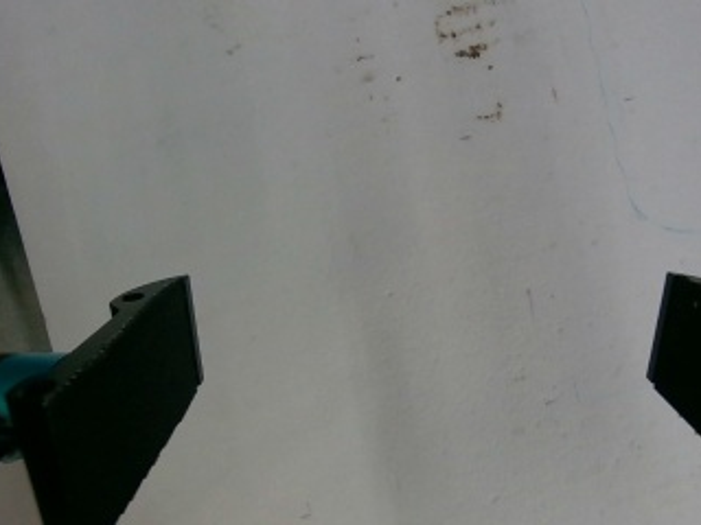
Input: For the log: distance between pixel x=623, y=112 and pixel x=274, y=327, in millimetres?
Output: Around 210 mm.
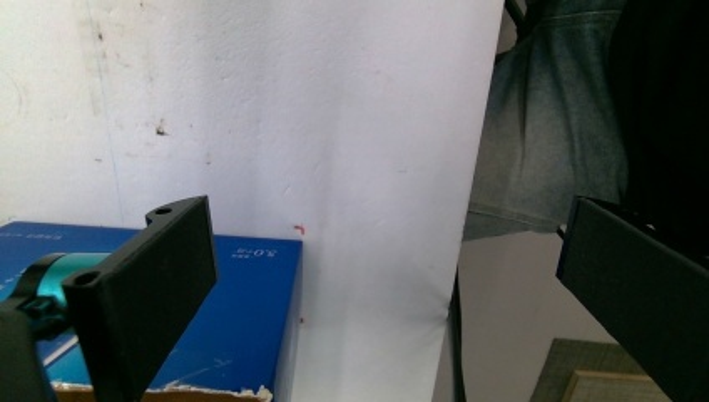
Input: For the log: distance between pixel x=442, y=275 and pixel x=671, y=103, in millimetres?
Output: Around 244 mm.
